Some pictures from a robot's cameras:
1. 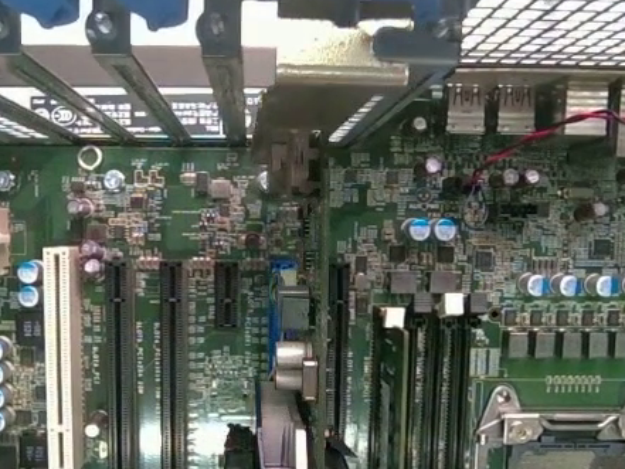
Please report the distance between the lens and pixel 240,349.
Pixel 240,349 has a depth from the camera of 21.1 cm.

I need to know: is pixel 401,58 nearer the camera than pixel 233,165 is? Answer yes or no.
yes

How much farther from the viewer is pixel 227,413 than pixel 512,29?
Taking pixel 512,29 as the reference, pixel 227,413 is farther away by 5.8 cm.

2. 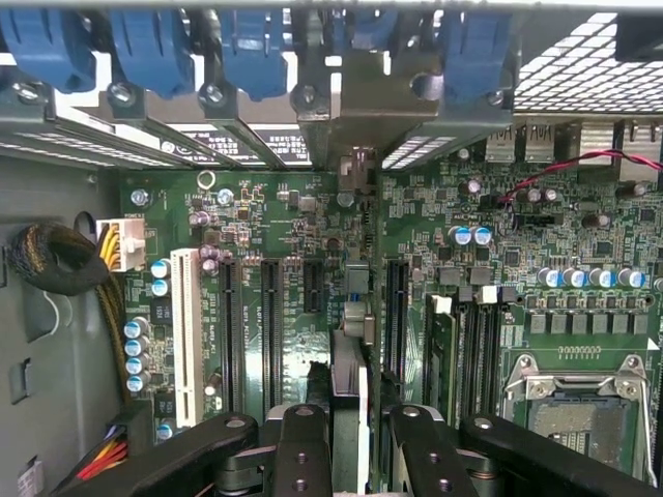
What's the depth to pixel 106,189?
The distance from the camera to pixel 106,189 is 19.5 cm.

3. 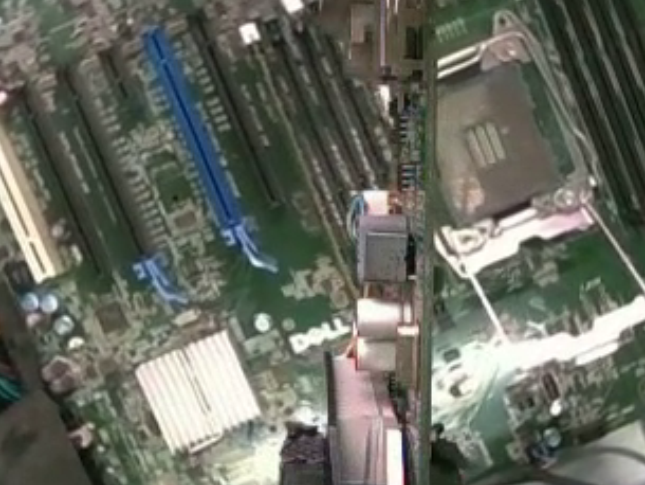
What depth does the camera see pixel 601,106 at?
Pixel 601,106 is at a depth of 36.2 cm.

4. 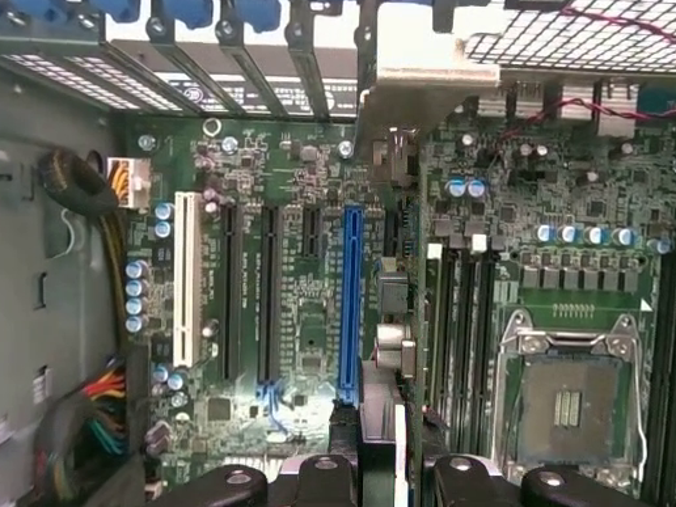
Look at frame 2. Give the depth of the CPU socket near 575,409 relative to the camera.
Looking through the camera, the CPU socket near 575,409 is about 20.8 cm away.

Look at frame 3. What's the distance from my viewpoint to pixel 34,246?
Looking through the camera, pixel 34,246 is about 35.5 cm away.

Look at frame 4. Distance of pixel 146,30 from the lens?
From where the picture was taken, pixel 146,30 is about 15.2 cm away.

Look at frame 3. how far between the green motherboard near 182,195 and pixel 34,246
Taking depth into account, the green motherboard near 182,195 and pixel 34,246 are 6.6 cm apart.

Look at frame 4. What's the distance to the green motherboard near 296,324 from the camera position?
From where the picture was taken, the green motherboard near 296,324 is about 26.6 cm away.

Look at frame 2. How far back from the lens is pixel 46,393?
The camera is separated from pixel 46,393 by 15.8 cm.

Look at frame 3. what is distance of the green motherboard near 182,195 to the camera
Looking through the camera, the green motherboard near 182,195 is about 36.6 cm away.

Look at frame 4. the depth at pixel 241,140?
From the lens, pixel 241,140 is about 26.2 cm away.

